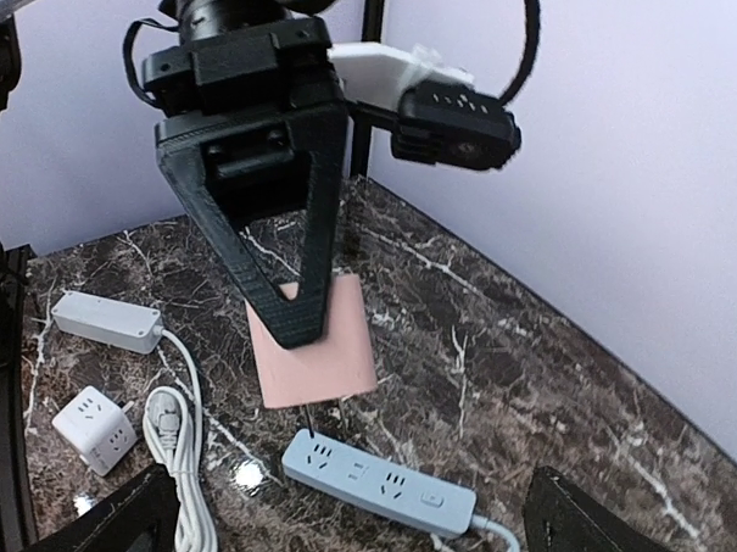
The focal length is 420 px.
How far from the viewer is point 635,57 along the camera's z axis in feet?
1.350

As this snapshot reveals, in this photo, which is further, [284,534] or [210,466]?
[210,466]

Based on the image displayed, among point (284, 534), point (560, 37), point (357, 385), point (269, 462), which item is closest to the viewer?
point (357, 385)

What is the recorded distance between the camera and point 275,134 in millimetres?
133

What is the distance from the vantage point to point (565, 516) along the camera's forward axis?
2.89 inches

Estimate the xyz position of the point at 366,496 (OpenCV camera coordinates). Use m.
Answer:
(-0.001, 0.185, 0.318)

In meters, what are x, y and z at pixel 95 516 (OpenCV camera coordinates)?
(-0.054, 0.048, 0.061)

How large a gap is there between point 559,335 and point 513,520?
296mm

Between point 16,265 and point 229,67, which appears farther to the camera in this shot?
point 16,265

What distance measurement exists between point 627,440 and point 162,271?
0.671m

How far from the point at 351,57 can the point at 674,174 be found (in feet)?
1.571

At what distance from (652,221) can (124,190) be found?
2.791 feet

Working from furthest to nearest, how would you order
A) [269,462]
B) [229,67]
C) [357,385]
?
[269,462] > [357,385] > [229,67]

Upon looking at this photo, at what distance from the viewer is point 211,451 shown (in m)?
0.359

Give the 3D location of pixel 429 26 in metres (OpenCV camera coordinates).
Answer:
(0.116, -0.461, 0.674)

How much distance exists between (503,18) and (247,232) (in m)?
0.546

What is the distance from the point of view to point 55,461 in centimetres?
30.7

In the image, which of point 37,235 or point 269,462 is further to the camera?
point 37,235

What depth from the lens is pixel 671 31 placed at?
0.358 metres

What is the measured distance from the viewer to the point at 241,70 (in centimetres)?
11.7

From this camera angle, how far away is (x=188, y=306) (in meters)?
0.517

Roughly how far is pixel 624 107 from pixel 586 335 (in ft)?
1.109

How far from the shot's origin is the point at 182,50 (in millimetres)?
115
